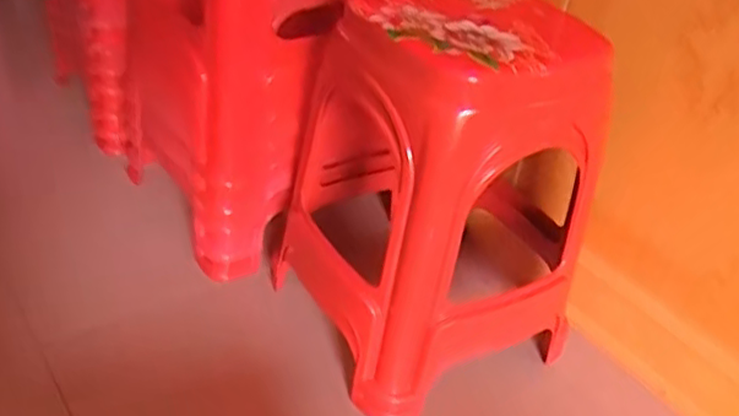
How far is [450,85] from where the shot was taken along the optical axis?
2.527 feet

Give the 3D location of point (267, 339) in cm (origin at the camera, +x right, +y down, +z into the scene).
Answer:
(-15.1, 19.4, 108.7)

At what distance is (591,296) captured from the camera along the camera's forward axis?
1.044 meters

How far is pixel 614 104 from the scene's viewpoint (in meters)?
0.925

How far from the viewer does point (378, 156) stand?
107.4 centimetres

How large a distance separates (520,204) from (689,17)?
0.401 metres

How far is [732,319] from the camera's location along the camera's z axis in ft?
3.033

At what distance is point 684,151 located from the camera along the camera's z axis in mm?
889

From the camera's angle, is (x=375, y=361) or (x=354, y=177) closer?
(x=375, y=361)

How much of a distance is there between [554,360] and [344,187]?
0.387 m

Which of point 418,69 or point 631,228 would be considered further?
point 631,228

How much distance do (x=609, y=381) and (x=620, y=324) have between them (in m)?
0.079

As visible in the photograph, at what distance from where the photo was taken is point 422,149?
79.6 centimetres

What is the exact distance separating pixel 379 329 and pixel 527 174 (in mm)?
387

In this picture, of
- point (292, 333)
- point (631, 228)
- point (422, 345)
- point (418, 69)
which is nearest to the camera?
point (418, 69)

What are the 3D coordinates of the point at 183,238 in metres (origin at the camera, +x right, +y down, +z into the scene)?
(-0.341, 0.056, 1.338)

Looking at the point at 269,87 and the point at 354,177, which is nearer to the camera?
the point at 269,87

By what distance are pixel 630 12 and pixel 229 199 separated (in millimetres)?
559

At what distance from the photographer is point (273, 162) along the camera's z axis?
1.020 metres

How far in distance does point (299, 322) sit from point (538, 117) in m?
0.473

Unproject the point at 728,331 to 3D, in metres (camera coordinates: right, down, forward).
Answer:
(0.445, 0.154, 0.933)

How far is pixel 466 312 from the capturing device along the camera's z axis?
2.854 feet

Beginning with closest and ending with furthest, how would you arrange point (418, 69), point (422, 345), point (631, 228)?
point (418, 69), point (422, 345), point (631, 228)
